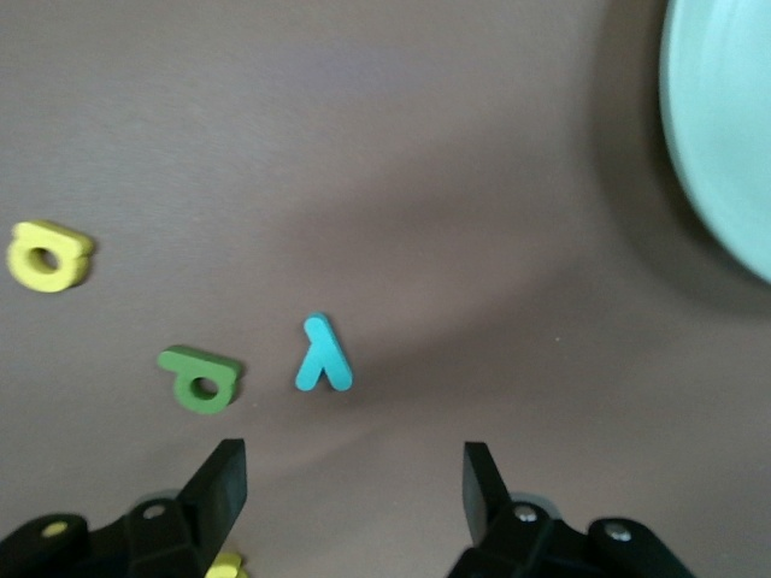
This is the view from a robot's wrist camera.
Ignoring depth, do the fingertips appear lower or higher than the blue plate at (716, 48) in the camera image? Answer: lower
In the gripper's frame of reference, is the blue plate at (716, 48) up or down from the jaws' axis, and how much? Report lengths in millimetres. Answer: 150 millimetres up
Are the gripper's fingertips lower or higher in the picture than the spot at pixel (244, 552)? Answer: higher
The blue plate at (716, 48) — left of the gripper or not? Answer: no
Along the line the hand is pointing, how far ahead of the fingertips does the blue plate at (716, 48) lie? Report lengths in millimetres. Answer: around 30 millimetres
